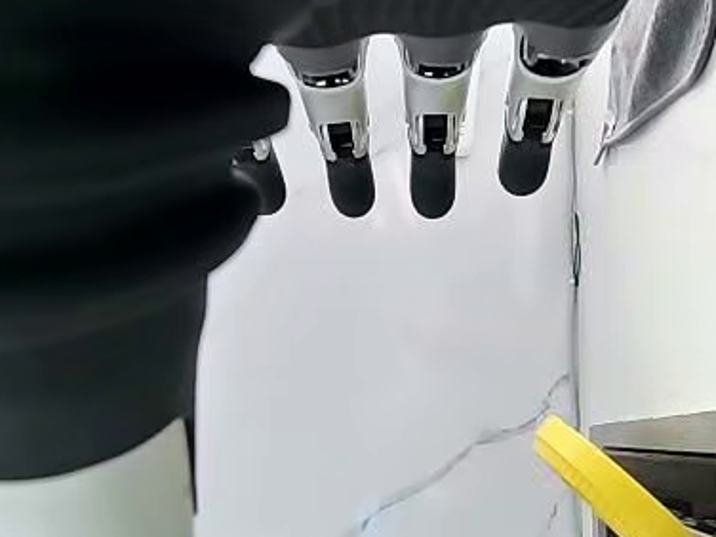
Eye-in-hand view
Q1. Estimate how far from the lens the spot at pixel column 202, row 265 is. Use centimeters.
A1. The depth is 6.7 centimeters.

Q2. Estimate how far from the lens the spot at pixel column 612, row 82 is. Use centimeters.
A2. The depth is 50.6 centimeters.

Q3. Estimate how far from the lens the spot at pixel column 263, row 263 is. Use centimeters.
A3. The depth is 83.4 centimeters.

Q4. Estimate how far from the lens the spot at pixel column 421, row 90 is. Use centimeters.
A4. The depth is 16.4 centimeters.

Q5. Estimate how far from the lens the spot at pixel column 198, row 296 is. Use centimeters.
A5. The depth is 7.3 centimeters.

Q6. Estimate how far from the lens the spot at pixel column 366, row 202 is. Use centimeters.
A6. The depth is 20.6 centimeters.

